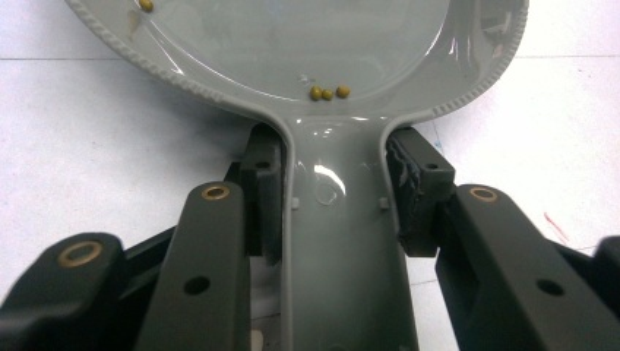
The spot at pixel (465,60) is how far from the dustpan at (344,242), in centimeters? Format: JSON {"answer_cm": 8.0}
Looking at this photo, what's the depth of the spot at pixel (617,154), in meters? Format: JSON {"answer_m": 0.145}
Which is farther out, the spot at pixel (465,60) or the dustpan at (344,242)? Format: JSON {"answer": "spot at pixel (465,60)"}
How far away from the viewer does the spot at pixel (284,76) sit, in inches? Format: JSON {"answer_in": 4.5}
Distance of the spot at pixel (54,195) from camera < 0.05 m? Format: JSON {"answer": false}
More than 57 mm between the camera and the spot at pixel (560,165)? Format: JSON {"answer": true}
